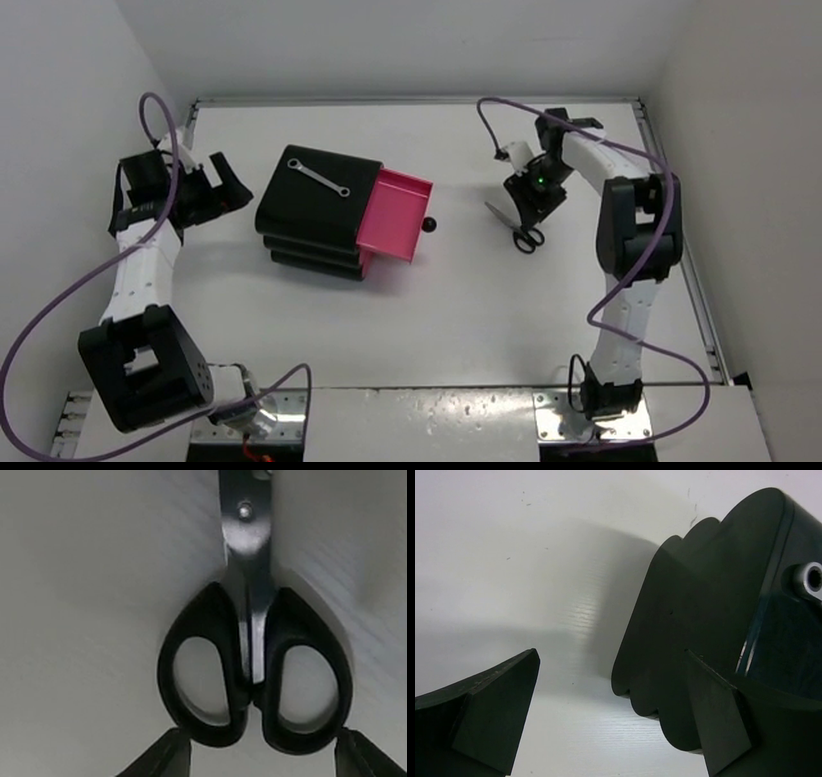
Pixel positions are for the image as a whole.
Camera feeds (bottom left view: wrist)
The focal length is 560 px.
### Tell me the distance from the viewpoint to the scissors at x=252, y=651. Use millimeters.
Close to 170 mm.

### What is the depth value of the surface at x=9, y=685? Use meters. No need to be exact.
The surface at x=9, y=685 sits about 0.22 m away.

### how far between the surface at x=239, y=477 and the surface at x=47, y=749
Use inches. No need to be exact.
They're about 6 in apart.

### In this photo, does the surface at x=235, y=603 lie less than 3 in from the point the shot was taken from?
no

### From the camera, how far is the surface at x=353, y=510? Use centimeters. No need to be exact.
Maybe 15 cm.

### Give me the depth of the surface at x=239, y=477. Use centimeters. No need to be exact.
15 cm, roughly.

